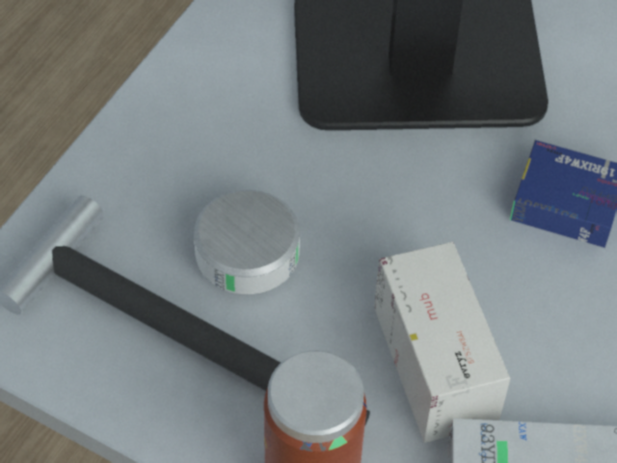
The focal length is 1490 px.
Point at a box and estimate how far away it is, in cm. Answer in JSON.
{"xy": [567, 194], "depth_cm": 122.7}
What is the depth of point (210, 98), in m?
1.32
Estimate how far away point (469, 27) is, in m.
1.36
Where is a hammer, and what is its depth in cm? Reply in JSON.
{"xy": [125, 295], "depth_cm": 116.9}
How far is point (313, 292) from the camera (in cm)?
120.3
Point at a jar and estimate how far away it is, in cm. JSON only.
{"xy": [314, 411], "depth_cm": 98.4}
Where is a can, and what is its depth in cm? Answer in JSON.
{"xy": [247, 242], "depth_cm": 118.7}
